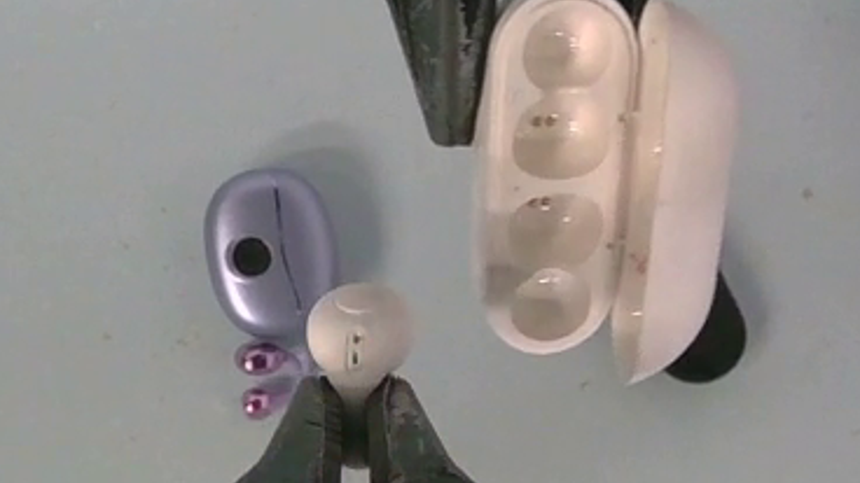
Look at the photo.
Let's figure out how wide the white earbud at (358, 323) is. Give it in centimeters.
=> 1.6 cm
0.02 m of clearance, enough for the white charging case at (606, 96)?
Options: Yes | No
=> No
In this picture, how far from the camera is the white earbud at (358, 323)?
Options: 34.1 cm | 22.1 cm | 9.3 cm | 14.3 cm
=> 14.3 cm
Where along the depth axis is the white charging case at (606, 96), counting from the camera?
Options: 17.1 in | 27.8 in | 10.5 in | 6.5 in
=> 6.5 in
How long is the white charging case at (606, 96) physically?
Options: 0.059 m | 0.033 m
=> 0.059 m
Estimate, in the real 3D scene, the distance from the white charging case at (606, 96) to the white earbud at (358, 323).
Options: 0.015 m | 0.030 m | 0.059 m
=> 0.059 m
